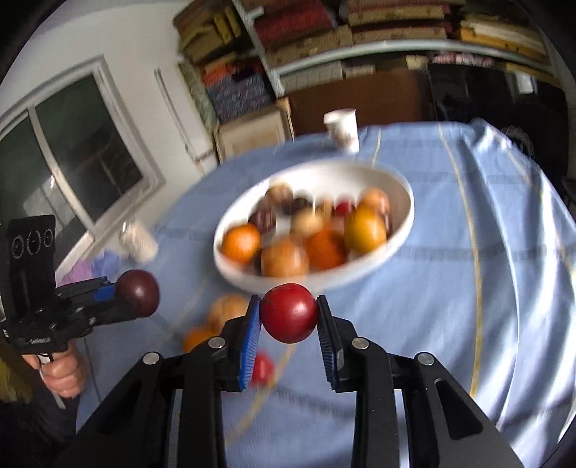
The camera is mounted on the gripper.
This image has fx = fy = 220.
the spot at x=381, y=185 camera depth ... 27.8cm
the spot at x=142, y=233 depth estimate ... 38.0cm
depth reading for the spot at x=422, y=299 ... 16.6cm
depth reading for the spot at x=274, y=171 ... 49.8cm
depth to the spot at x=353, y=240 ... 17.2cm
